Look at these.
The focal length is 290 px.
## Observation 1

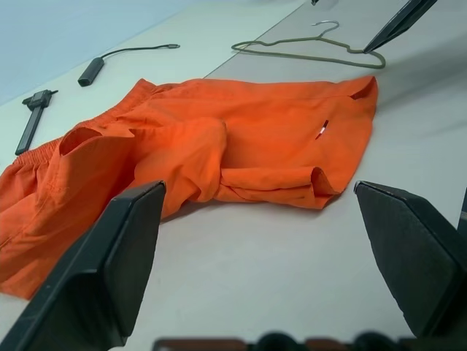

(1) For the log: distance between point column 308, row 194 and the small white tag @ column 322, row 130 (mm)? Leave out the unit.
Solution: 98
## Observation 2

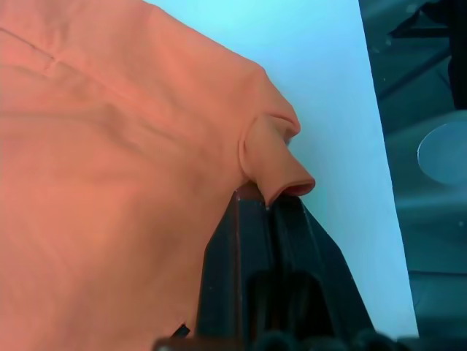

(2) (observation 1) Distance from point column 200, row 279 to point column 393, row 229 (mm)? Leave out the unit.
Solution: 167
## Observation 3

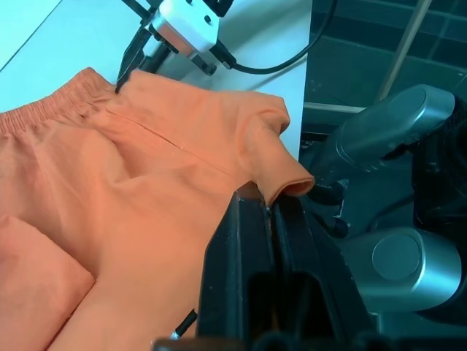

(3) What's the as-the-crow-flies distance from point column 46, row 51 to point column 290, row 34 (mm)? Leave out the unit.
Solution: 322
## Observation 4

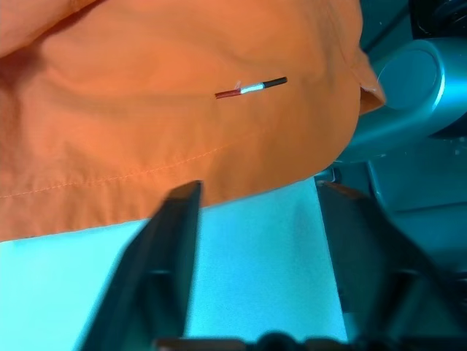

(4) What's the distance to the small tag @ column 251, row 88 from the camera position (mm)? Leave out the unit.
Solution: 149
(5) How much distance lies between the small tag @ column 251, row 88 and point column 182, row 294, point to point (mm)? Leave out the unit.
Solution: 111
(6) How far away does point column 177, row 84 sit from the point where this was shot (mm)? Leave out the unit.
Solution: 154
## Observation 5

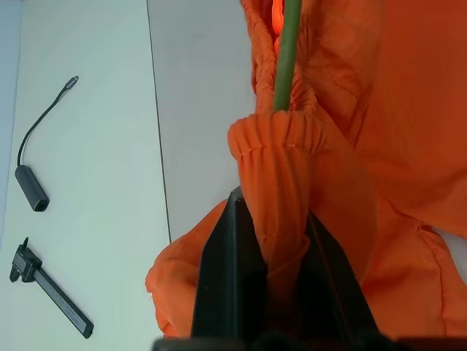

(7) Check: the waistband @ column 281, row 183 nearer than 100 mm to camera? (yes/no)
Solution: Yes
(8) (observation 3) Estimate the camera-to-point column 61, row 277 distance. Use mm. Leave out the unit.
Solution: 168
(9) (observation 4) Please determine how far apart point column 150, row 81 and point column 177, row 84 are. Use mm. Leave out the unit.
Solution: 15
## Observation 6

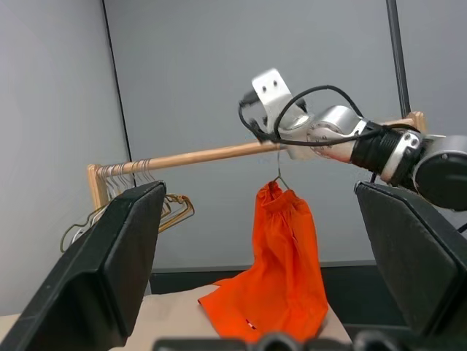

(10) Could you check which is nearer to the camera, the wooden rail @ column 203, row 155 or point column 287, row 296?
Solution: point column 287, row 296
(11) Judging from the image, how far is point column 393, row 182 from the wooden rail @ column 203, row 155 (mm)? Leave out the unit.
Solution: 436
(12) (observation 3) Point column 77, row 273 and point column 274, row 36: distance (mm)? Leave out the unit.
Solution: 314
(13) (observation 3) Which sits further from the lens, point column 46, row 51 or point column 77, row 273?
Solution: point column 46, row 51
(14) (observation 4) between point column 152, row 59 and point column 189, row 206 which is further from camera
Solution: point column 152, row 59
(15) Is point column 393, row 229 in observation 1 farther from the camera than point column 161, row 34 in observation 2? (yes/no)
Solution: No
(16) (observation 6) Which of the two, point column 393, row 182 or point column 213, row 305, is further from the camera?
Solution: point column 213, row 305
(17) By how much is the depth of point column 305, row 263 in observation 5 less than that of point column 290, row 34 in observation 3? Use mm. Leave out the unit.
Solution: 273
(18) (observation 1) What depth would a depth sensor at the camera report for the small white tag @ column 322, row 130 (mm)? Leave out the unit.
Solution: 296
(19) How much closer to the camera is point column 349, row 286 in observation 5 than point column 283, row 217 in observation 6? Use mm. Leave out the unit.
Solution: 494
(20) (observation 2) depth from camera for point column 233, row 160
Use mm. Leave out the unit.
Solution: 99
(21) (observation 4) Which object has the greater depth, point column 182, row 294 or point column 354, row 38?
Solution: point column 354, row 38
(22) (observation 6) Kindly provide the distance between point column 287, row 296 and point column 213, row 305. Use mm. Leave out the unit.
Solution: 152
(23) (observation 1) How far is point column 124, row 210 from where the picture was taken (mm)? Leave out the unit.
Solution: 72
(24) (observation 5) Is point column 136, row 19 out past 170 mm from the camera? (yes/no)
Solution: Yes
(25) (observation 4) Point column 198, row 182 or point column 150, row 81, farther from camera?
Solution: point column 150, row 81
